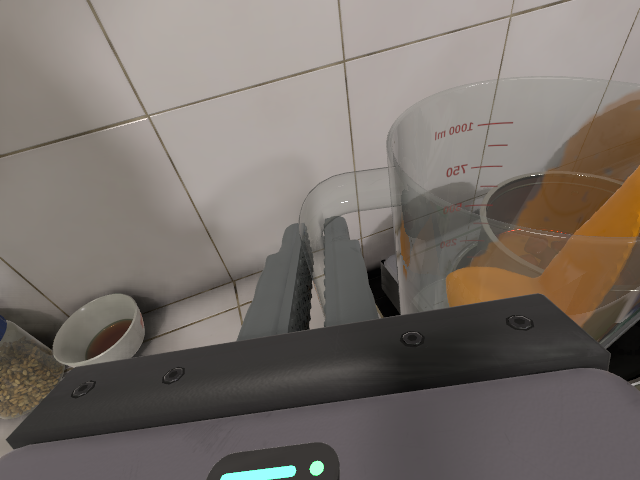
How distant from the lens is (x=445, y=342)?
6.4cm

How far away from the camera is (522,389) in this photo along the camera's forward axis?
0.051 metres

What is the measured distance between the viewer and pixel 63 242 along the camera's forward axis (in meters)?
0.360

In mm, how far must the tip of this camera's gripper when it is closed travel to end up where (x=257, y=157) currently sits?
220

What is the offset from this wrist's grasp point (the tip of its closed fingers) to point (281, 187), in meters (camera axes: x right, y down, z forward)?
(-0.046, -0.064, 0.222)

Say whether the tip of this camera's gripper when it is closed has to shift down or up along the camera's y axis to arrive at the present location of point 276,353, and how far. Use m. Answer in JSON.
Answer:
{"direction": "down", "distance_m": 0.024}

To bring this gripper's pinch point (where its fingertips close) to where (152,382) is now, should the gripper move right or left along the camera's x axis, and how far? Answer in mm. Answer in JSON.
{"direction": "left", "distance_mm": 35}

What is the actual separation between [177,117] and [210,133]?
0.109 ft

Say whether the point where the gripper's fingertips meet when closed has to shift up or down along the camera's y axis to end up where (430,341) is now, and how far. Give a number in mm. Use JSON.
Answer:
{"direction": "down", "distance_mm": 20}

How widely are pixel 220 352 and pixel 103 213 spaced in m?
0.353

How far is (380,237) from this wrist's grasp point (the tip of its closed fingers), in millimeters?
350

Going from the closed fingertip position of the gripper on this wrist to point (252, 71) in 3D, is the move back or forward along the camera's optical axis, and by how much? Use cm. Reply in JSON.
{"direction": "forward", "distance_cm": 13.3}

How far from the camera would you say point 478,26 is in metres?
0.365

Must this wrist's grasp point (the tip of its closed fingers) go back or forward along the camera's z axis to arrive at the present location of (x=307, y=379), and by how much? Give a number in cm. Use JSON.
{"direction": "back", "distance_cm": 12.3}

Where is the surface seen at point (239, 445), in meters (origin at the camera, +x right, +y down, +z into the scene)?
(-0.012, 0.032, 0.052)

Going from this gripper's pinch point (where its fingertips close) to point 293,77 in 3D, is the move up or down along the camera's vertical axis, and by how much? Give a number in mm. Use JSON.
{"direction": "up", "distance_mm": 163}

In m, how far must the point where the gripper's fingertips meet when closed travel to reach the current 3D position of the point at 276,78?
0.219

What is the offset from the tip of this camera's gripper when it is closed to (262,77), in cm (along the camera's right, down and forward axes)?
(-5.5, -15.8, 13.9)

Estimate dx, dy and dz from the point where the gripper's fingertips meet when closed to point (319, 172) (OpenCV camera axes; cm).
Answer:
(0.0, -8.3, 22.7)

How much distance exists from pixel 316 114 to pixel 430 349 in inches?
13.47
